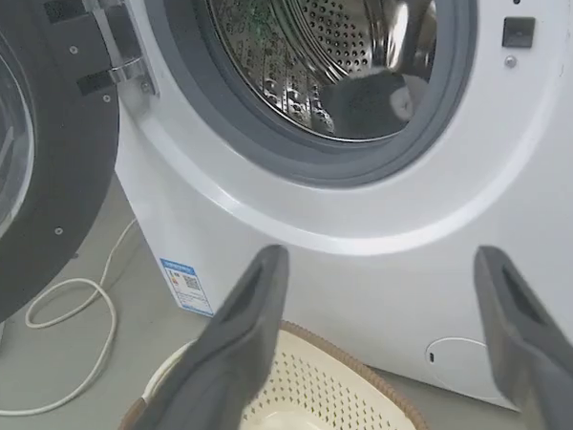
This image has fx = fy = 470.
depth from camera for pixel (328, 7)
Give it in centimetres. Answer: 71.7
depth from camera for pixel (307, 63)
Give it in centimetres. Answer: 69.0
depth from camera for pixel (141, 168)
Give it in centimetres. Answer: 65.3
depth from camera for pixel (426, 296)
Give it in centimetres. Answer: 50.8
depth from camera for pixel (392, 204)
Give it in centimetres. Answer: 48.4
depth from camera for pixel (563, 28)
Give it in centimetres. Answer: 30.5
